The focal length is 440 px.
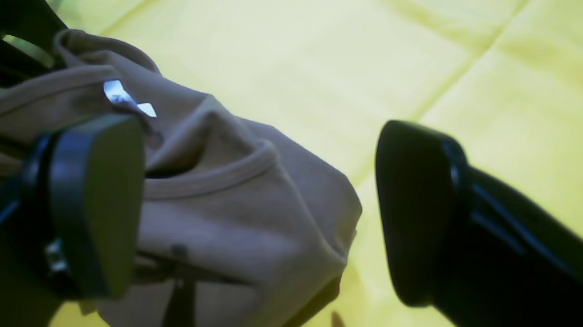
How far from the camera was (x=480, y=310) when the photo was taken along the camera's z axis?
76mm

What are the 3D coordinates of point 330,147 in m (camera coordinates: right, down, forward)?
(0.027, -0.011, 0.314)

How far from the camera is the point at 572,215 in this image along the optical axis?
30.3 cm

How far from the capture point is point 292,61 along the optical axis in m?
0.35

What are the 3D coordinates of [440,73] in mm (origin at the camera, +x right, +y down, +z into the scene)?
(114, -70, 350)

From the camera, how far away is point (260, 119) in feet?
1.05

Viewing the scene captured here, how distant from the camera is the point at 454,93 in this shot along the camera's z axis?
34.2 cm

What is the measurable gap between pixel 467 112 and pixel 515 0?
0.431ft

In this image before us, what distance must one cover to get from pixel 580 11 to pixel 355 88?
213 millimetres

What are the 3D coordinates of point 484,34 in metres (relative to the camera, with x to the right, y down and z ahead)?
(0.156, -0.104, 0.371)

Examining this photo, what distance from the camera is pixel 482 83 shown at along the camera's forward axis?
0.35 metres

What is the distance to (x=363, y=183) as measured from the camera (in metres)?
0.30

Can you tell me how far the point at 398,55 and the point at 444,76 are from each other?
0.04m

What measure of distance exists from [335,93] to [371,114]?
31 millimetres

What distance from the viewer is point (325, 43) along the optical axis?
35.7cm

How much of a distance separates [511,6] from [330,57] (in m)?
0.17

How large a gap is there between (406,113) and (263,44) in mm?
123

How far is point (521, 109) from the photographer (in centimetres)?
33.9
